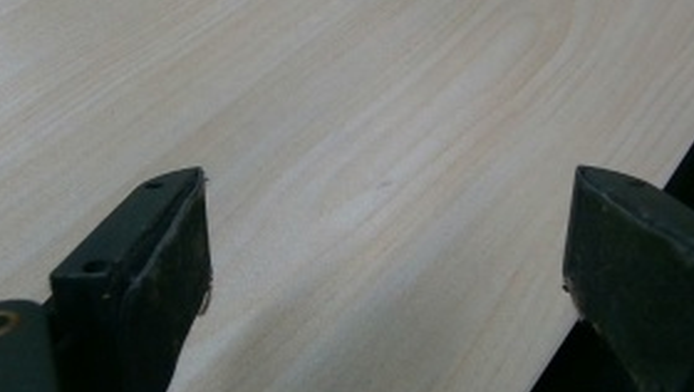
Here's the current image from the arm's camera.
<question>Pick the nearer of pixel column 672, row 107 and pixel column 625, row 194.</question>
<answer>pixel column 625, row 194</answer>
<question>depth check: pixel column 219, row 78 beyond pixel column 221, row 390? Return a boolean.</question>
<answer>true</answer>
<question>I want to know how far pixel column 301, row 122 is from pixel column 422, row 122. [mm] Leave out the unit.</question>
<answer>36</answer>
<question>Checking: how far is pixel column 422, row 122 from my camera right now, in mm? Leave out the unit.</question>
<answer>161</answer>
